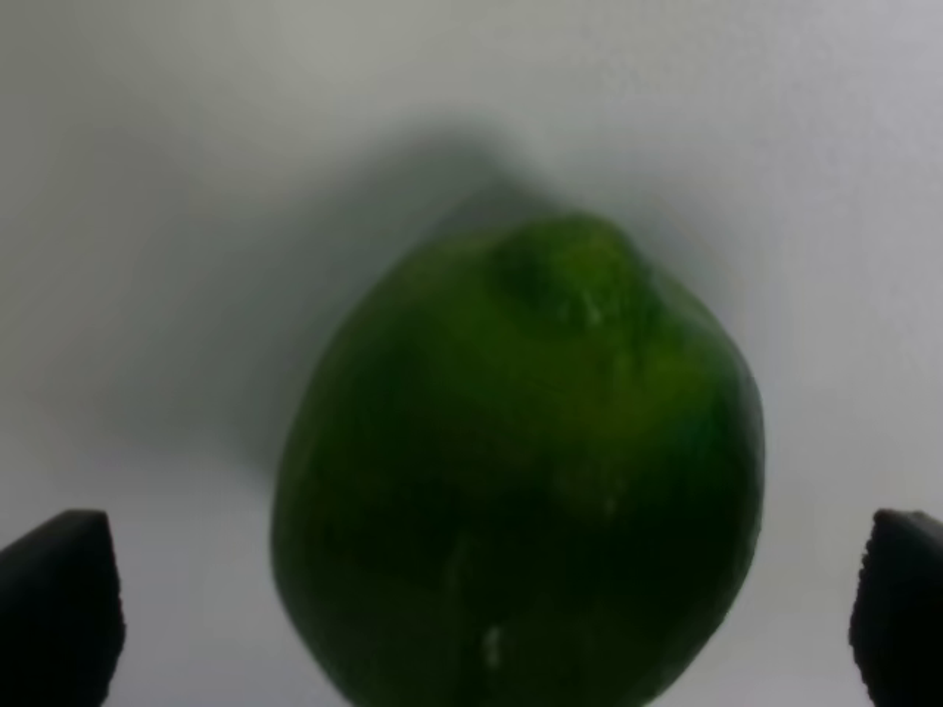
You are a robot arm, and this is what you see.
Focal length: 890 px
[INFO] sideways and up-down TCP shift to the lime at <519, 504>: 0.2 centimeters to the right, 2.1 centimeters up
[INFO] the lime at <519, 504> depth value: 9.8 centimeters
